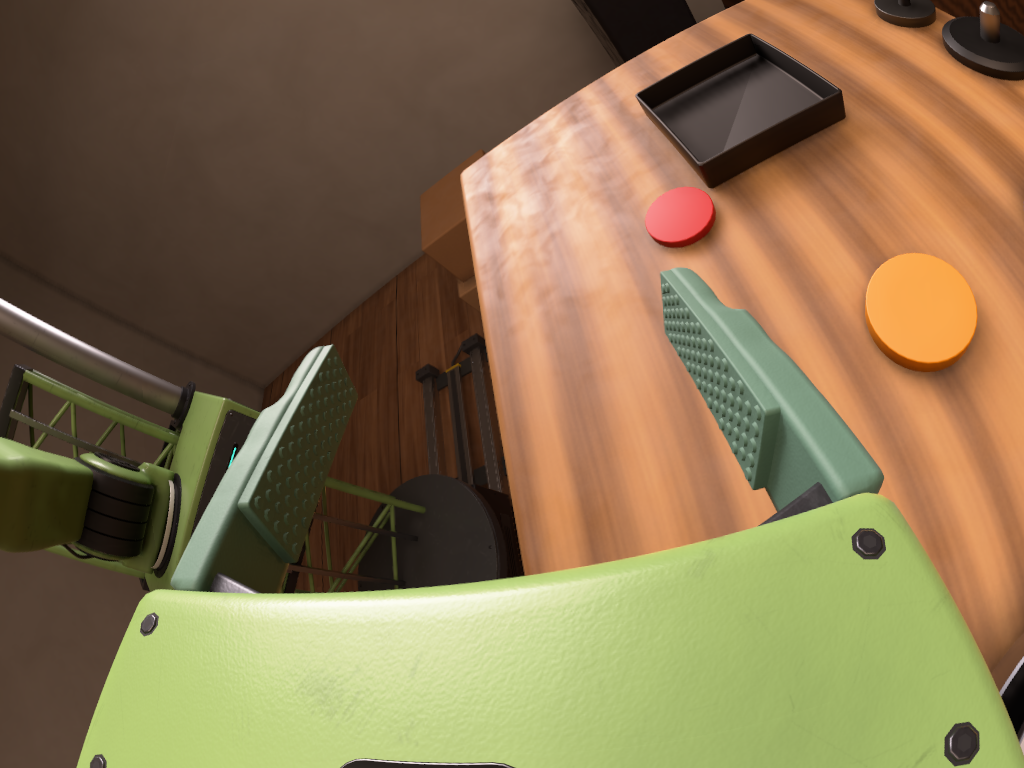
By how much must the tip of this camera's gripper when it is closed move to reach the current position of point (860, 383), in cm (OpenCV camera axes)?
(19.8, 1.4, 6.7)

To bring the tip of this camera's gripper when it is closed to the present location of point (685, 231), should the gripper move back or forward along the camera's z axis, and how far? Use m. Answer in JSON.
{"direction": "forward", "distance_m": 0.167}

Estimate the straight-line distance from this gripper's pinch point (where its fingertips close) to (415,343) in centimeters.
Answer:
177.5

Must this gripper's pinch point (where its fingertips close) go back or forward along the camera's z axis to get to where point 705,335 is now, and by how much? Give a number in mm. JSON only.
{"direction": "back", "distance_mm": 42}

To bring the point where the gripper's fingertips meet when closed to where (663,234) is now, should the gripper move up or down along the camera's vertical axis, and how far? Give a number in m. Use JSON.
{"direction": "up", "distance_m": 0.096}

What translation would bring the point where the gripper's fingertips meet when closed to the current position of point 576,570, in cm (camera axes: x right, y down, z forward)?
(1.1, 3.5, -9.7)

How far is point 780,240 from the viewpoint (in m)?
0.272

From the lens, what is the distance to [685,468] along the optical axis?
0.855ft

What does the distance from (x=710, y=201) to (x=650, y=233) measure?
53 millimetres

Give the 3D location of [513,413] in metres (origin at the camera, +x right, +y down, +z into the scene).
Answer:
(0.001, 0.022, 0.356)

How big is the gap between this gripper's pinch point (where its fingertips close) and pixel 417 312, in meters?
1.871

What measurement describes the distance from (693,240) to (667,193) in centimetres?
5.3

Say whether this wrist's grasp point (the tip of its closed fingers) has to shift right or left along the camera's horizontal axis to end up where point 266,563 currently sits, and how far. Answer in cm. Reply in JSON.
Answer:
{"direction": "left", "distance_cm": 5.2}

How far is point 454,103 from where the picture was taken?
152.4cm

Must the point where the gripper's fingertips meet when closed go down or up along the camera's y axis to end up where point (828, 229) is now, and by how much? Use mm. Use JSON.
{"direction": "up", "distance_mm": 88}

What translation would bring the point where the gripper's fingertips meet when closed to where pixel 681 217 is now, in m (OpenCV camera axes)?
(0.130, -0.109, 0.174)

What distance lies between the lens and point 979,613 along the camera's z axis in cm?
12.7

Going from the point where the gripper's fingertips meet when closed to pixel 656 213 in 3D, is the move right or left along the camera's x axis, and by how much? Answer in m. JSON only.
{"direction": "right", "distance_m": 0.116}

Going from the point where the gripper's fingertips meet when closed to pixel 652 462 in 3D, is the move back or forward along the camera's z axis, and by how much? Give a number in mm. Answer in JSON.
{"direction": "forward", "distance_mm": 129}

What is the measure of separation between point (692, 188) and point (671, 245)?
54 mm
